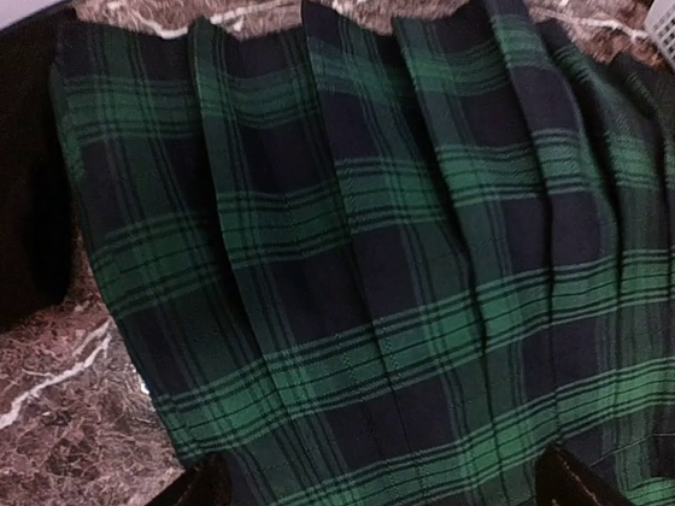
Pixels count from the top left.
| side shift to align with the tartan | 3.1 centimetres right |
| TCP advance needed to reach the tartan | 13.6 centimetres |
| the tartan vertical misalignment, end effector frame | 0.3 centimetres up |
